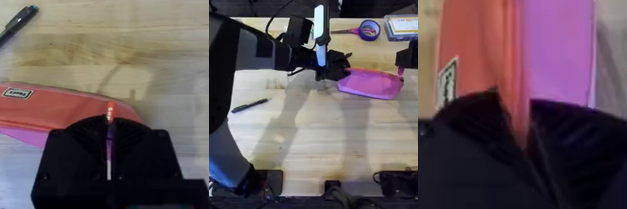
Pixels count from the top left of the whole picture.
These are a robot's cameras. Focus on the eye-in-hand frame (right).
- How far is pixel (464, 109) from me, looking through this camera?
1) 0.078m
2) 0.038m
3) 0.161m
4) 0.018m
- 3)
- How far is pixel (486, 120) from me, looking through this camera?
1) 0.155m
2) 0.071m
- 1)
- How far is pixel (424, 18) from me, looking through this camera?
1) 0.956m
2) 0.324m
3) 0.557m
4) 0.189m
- 2)
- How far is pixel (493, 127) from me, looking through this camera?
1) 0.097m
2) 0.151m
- 2)
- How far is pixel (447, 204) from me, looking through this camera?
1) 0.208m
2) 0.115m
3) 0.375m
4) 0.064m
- 2)
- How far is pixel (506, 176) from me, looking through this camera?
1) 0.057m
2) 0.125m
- 2)
